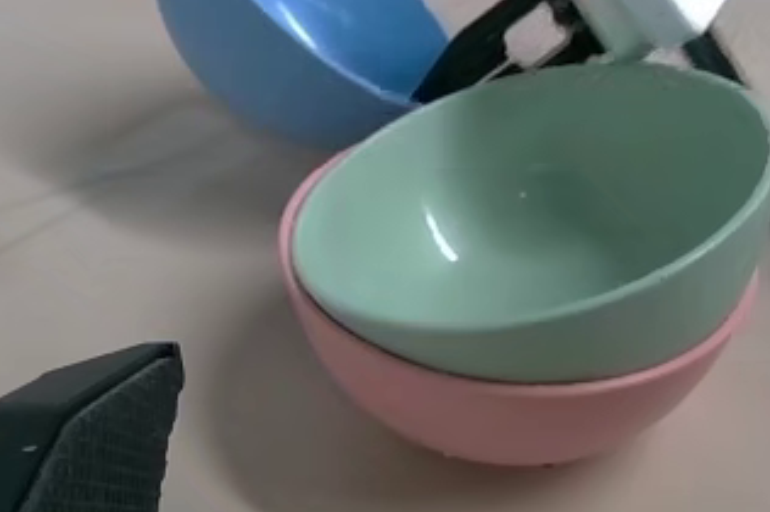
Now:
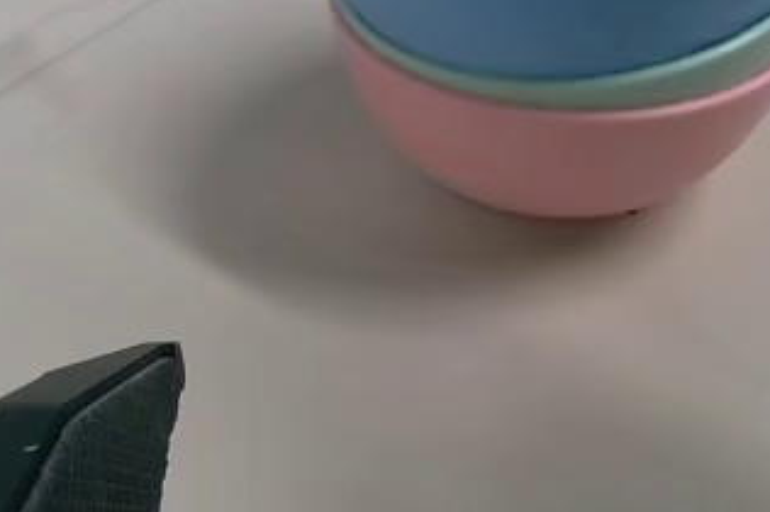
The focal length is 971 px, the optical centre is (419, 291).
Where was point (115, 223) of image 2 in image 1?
hidden
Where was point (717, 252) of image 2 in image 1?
[675, 500]
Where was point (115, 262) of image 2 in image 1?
hidden
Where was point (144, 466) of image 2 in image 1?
on the gripper
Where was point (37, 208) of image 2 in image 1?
out of view
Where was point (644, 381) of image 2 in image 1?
out of view
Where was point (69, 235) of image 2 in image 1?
out of view
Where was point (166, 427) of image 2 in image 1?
on the gripper
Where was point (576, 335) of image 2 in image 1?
out of view
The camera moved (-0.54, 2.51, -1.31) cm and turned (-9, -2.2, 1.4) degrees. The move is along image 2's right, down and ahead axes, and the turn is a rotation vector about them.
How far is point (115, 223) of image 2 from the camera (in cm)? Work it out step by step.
In image 1: hidden, so can't triangulate
Depth: about 30.2 cm
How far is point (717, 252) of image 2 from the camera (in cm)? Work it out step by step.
In image 1: (675, 500)
Lens distortion: small
Without the rotation = (675, 500) rotated by (9, 2.2, -1.4) degrees = (713, 339)
Parallax in y = 339 - 252 = 87 px
Pixels from centre = 339 - 291 = 48 px
Depth = (focal length * move down - pixels from centre * move ahead) / parallax = (971 * 2.51 - 48 * (-1.31)) / 87 = (2437.21 - (-62.88)) / 87 = 2500.09 / 87 = 28.7 cm
